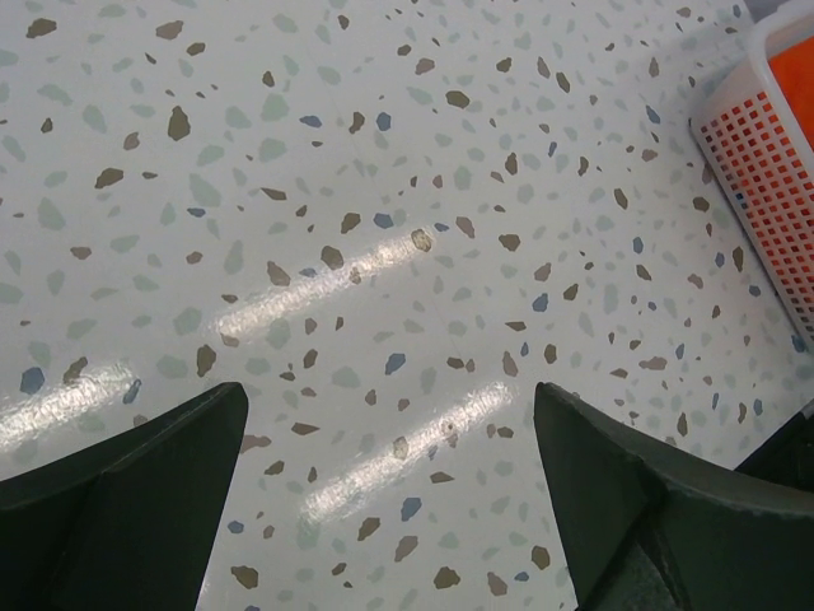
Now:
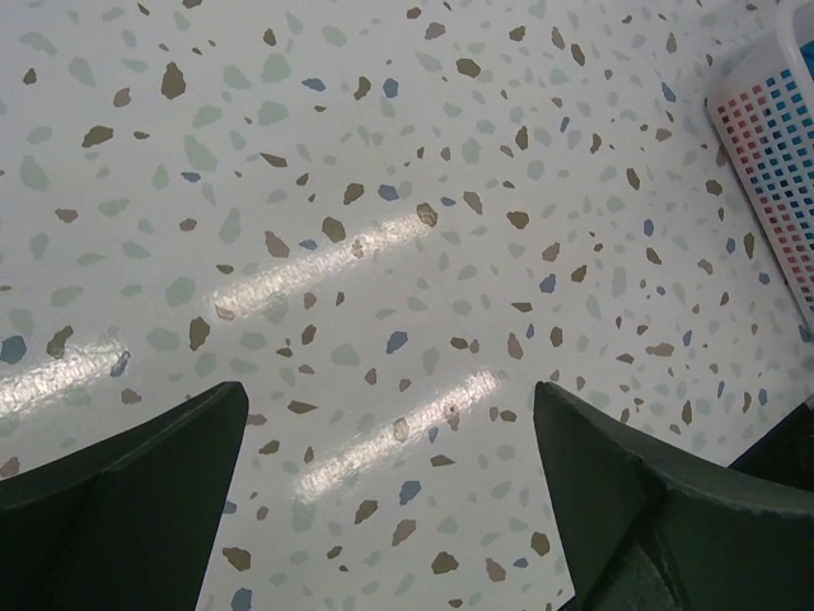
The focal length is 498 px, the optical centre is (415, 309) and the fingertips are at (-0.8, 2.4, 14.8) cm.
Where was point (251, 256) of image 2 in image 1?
[254, 285]
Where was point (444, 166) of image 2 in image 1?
[436, 193]
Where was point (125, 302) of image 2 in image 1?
[136, 332]
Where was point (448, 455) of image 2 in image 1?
[448, 471]
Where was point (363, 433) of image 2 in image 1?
[364, 452]
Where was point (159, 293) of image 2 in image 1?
[168, 323]
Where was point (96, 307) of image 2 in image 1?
[108, 338]
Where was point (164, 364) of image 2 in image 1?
[173, 390]
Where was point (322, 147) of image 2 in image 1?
[319, 179]
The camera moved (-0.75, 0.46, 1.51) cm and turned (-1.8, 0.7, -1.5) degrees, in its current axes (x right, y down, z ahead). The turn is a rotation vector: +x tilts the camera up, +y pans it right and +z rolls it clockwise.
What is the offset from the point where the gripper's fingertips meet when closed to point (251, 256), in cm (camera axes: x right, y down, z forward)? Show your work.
In image 1: (254, 285)
Lens distortion: small
Corrected for the turn = (254, 285) rotated by (1.8, -0.7, 1.5) degrees = (248, 265)
Shift in y = 265 - 256 = 9 px, too small to triangulate
Estimated depth ~ 32.1 cm
Right of the camera = (x - centre x) * depth / focal length = (251 - 415) * 32.1 / 498 = -10.6 cm
Down from the camera = (y - centre y) * depth / focal length = (256 - 309) * 32.1 / 498 = -3.4 cm
Offset = (right, down, depth) - fingertips = (-10.6, -3.4, 32.1) - (-0.8, 2.4, 14.8) = (-9.8, -5.8, 17.3) cm
Would closing now pinch that exact spot? no
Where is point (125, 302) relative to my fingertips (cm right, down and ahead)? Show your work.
In image 1: (136, 332)
Lens distortion: small
Corrected for the turn = (136, 332) rotated by (1.8, -0.7, 1.5) degrees = (128, 309)
Shift in y = 309 - 302 = 7 px, too small to triangulate
Estimated depth ~ 29.4 cm
Right of the camera ~ -17.3 cm
Down from the camera ~ -0.4 cm
Offset = (right, down, depth) - fingertips = (-17.3, -0.4, 29.4) - (-0.8, 2.4, 14.8) = (-16.5, -2.8, 14.6) cm
Would closing now pinch that exact spot? no
